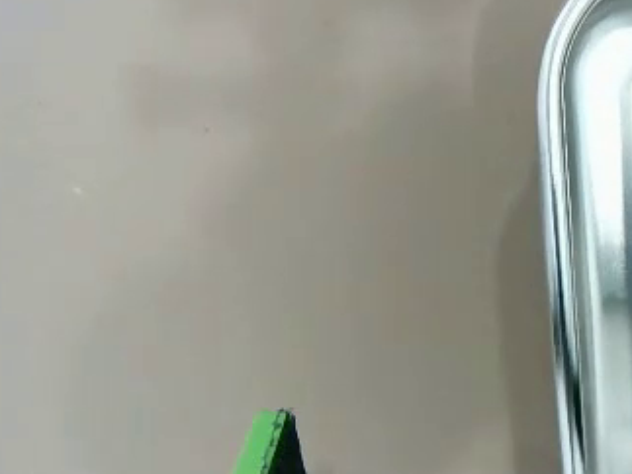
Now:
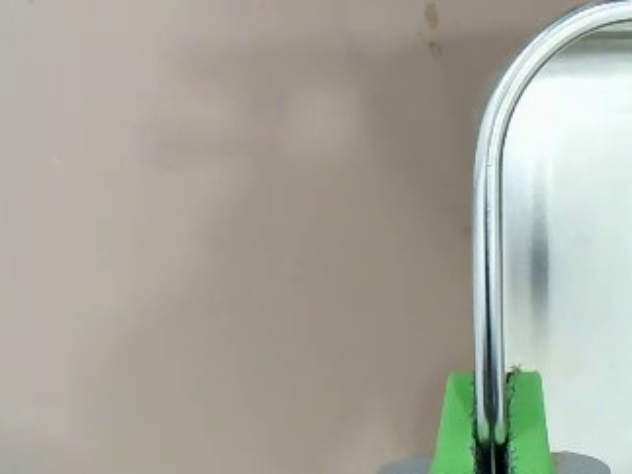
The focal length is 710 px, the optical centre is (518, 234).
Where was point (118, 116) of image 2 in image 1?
[176, 74]
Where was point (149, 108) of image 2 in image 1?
[228, 58]
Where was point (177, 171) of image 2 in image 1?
[283, 158]
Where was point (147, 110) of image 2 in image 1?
[225, 62]
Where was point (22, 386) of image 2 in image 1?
out of view
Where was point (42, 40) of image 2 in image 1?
out of view
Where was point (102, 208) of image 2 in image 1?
[163, 223]
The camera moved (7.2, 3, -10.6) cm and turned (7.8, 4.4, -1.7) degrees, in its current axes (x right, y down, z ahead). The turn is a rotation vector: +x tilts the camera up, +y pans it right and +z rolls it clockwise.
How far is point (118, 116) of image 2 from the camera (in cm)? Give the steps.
Same point in image 1: (176, 74)
Lens distortion: too large to triangulate
Estimated depth ≈ 27.6 cm
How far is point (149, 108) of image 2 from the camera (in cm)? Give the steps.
Same point in image 1: (228, 58)
Lens distortion: too large to triangulate
Estimated depth ≈ 27.8 cm
